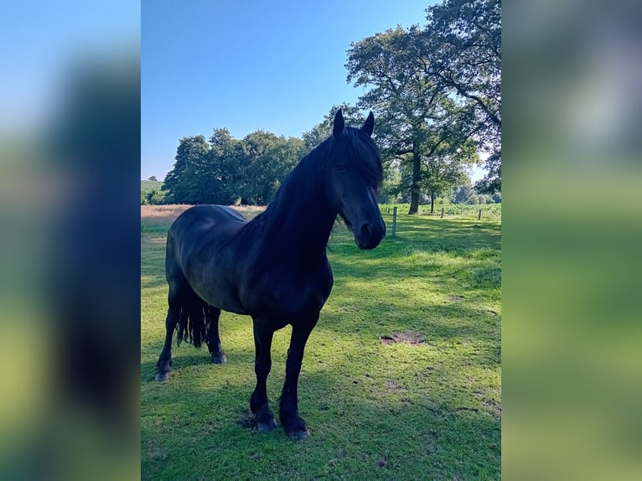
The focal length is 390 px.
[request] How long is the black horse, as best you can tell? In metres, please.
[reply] around 2.30m
